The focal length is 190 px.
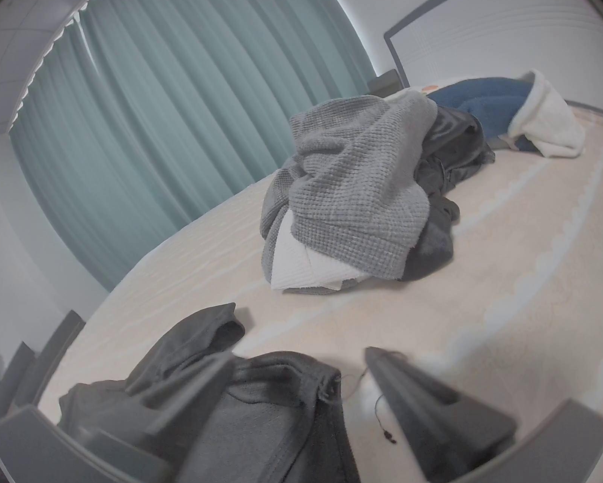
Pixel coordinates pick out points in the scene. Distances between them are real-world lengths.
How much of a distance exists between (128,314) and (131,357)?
0.23m

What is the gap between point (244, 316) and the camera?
177 mm

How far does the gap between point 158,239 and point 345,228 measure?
1.89 meters

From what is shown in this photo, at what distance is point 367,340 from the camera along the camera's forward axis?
109 mm

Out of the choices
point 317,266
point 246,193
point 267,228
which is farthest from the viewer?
point 246,193

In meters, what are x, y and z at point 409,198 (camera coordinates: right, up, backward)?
(0.072, 0.029, -0.119)

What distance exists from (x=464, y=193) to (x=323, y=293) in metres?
0.19

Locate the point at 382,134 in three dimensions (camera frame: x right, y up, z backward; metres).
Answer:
(0.054, 0.072, -0.117)

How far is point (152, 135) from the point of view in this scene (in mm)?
1081

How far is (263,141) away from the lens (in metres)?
1.24

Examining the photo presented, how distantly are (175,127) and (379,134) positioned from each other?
1.52 metres

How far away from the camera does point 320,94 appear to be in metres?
1.15

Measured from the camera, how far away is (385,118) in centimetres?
12.1

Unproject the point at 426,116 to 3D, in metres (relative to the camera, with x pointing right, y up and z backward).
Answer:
(0.122, 0.122, -0.152)

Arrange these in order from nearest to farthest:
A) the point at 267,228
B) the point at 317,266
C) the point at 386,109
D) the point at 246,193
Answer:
the point at 317,266 → the point at 386,109 → the point at 267,228 → the point at 246,193

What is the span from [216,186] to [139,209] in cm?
74.7

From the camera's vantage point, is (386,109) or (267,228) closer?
(386,109)

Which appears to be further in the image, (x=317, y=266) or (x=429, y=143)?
(x=429, y=143)

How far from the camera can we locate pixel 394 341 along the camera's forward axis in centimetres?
10.0

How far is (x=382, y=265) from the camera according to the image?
0.11 meters

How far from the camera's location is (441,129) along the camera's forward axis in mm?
159

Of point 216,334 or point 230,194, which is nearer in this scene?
point 216,334

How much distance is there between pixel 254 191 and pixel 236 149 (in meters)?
0.71
